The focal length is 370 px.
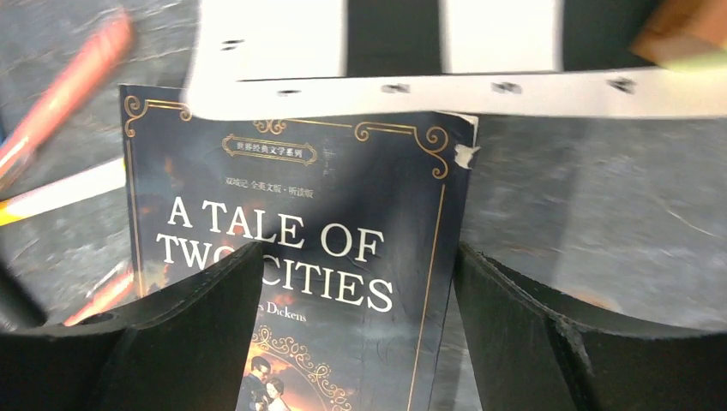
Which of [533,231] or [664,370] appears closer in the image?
[664,370]

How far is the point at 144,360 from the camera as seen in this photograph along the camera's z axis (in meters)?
0.067

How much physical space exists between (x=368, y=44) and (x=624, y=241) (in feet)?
0.397

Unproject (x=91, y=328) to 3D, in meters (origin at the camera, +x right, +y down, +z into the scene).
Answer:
(-0.048, 0.021, 0.065)

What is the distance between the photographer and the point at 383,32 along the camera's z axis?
0.453 ft

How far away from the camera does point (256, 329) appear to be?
16.2 centimetres

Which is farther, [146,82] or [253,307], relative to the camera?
[146,82]

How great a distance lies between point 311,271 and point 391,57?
8.8cm

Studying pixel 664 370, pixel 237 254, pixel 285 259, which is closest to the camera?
pixel 664 370

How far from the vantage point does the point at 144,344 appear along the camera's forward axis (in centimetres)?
6.7

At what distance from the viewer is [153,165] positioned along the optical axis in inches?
6.17

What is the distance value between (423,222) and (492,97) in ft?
0.171

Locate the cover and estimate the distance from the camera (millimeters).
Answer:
(300,231), 146 millimeters

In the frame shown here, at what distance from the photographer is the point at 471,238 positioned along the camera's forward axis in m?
0.150

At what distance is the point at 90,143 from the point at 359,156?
0.478 ft

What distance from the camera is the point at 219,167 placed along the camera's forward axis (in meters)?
0.149

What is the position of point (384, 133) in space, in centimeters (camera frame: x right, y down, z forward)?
(0.8, -2.6, 13.0)

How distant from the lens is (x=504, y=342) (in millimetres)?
95
